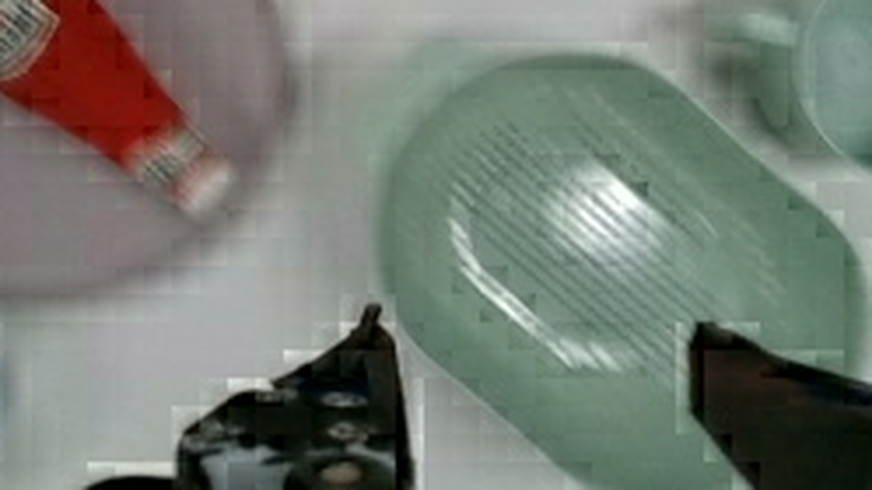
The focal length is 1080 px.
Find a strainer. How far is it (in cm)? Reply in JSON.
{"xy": [600, 264], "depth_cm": 56.0}
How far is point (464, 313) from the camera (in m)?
0.559
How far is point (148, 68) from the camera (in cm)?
55.4
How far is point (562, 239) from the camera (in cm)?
56.0
